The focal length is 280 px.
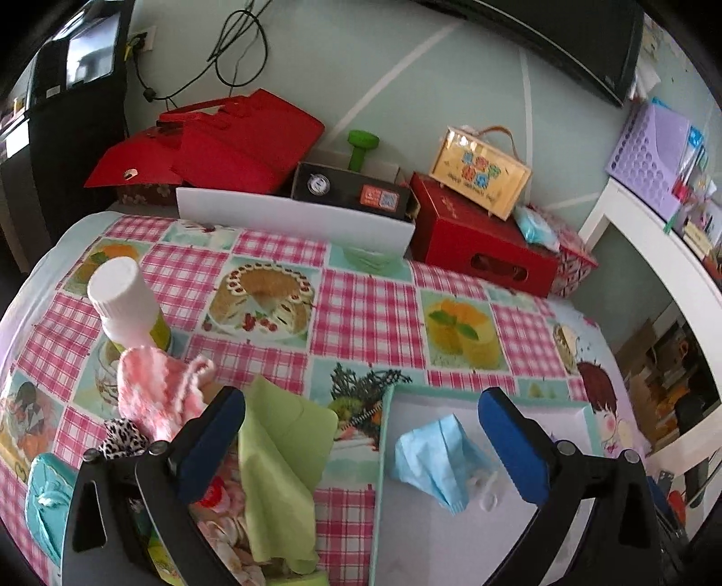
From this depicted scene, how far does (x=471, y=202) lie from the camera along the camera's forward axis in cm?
56.1

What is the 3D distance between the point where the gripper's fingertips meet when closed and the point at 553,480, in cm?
9.6

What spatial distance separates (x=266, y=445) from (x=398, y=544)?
13.2 centimetres

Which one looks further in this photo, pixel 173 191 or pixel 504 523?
pixel 173 191

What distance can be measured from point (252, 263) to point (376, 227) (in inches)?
7.77

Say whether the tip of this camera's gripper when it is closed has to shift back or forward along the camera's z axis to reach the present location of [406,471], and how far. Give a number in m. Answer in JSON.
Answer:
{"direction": "forward", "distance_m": 0.045}

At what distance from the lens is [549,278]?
517 millimetres

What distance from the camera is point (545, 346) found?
35.5cm

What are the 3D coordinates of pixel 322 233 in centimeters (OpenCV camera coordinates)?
(-5.7, -11.9, 41.7)

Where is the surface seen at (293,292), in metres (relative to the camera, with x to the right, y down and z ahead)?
(-0.076, -0.020, 0.310)

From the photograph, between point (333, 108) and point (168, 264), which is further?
point (333, 108)

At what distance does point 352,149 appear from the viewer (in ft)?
1.952

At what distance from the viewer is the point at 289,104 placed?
48.4 cm

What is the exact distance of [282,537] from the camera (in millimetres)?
134

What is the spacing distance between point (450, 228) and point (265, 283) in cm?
32.7

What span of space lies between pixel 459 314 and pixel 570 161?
655 millimetres

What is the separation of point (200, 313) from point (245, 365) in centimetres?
8.3

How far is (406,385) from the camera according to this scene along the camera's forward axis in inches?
9.06

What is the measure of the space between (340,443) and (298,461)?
1.52 inches

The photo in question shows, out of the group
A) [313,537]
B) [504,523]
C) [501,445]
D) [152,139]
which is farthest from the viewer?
[152,139]

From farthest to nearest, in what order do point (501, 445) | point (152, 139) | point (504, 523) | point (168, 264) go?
point (152, 139)
point (168, 264)
point (504, 523)
point (501, 445)

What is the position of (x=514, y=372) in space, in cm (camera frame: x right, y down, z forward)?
(19.6, 7.9, 30.7)

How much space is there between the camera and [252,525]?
12.5 cm

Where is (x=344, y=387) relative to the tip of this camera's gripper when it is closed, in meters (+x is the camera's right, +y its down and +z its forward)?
(-0.014, 0.037, 0.120)

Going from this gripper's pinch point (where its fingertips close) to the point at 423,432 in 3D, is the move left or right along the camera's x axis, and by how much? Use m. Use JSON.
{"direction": "right", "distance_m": 0.045}

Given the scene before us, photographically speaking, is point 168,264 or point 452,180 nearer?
point 168,264

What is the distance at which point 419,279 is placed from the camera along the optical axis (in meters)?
0.375
